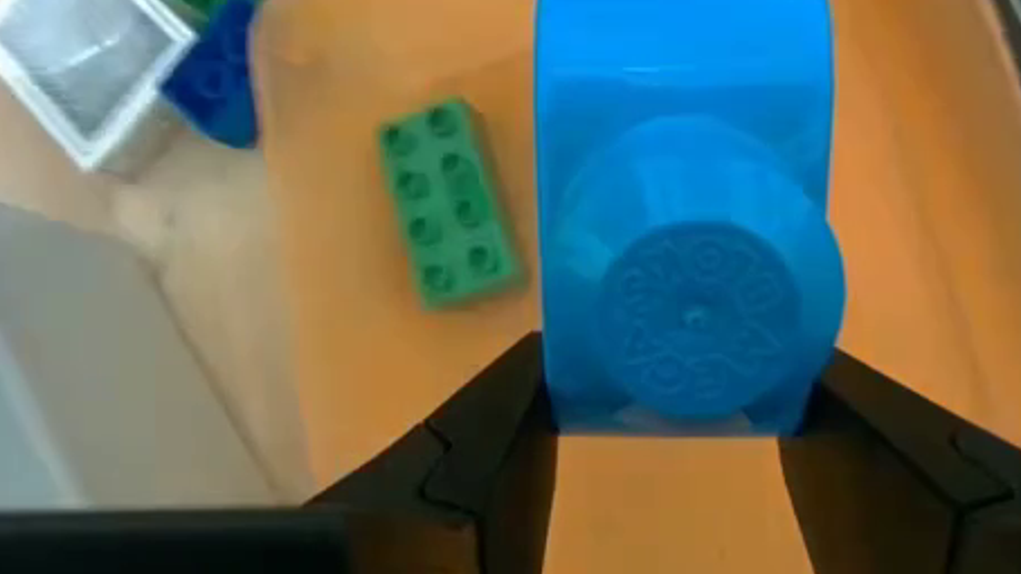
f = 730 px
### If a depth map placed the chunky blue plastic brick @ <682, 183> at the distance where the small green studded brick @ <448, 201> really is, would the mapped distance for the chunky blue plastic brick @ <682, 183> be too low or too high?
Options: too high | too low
too high

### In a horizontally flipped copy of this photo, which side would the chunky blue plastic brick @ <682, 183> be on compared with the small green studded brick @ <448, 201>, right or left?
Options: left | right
left

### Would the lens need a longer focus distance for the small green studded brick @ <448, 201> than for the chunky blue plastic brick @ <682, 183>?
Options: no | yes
yes

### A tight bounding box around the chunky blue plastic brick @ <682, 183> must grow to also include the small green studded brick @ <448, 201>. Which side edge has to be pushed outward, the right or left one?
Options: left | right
left

